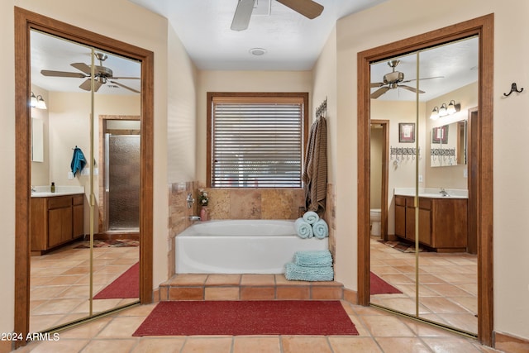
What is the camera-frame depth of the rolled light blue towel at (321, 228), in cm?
278.7
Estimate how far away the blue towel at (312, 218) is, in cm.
285.0
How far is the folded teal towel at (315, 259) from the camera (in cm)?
261.3
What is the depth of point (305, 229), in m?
2.78
